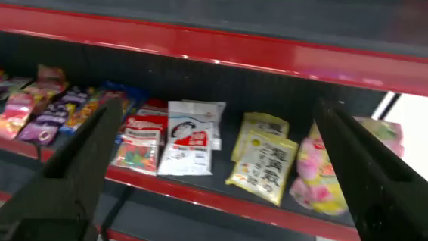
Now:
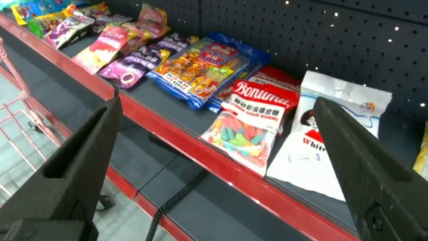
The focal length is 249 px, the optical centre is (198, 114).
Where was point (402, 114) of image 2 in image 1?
[233, 111]
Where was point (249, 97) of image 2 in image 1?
[137, 127]
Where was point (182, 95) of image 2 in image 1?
hidden
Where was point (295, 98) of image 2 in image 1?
[165, 120]
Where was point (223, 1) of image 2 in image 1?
[105, 59]
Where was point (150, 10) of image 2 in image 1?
[47, 69]
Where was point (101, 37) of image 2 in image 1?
[9, 105]
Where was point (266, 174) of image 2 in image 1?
[157, 174]
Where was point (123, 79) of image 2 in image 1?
[41, 137]
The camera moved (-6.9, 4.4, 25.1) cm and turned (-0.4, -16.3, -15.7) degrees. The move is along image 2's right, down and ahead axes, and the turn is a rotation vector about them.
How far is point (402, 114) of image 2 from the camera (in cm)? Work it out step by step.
Match in image 1: (233, 111)
Lens distortion: small
Without the rotation = (233, 111) rotated by (0.4, 16.3, 15.7) degrees = (309, 130)
Shift in x = 309 − 402 = -93 px
Pixels from centre = 309 − 198 = 111 px
Depth = (focal length × move right − pixels from centre × move ahead) / shift = (249 × (-6.9) − 111 × 25.1) / (-93) = (-1718.1 − 2786.1) / (-93) = -4504.2 / (-93) = 48.4 cm
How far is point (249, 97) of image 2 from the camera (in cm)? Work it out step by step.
Match in image 1: (137, 127)
Lens distortion: small
Without the rotation = (137, 127) rotated by (0.4, 16.3, 15.7) degrees = (207, 118)
Shift in x = 207 − 249 = -42 px
Pixels from centre = 207 − 198 = 9 px
Depth = (focal length × move right − pixels from centre × move ahead) / shift = (249 × (-6.9) − 9 × 25.1) / (-42) = (-1718.1 − 225.9) / (-42) = -1944 / (-42) = 46.3 cm
